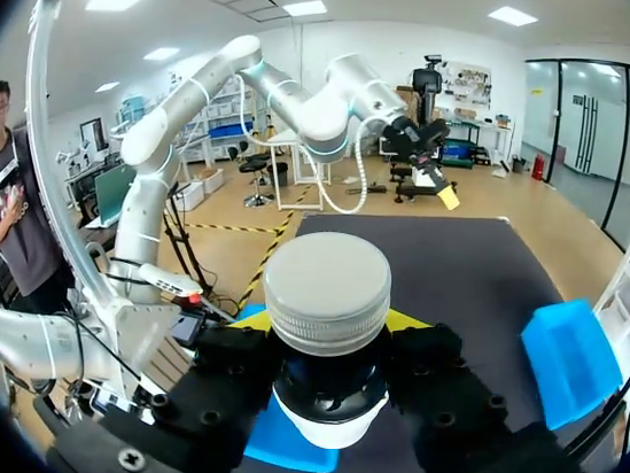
Q1. What's the grasp width for the cap at (326, 279)?
A1. It's about 0.039 m across.

Q2. Guess how far the cap at (326, 279) is from the lens.
A2. It's roughly 0.074 m from the lens.

